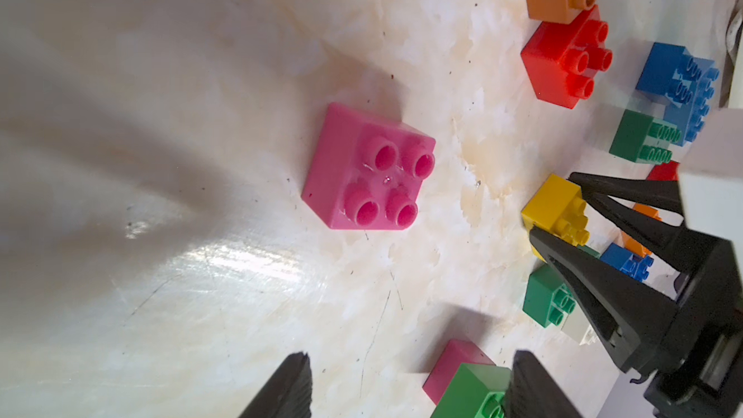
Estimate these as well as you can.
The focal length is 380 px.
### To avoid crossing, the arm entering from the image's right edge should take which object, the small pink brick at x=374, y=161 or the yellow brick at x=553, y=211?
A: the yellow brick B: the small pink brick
A: the yellow brick

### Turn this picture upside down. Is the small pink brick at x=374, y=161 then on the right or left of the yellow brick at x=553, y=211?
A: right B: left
A: right

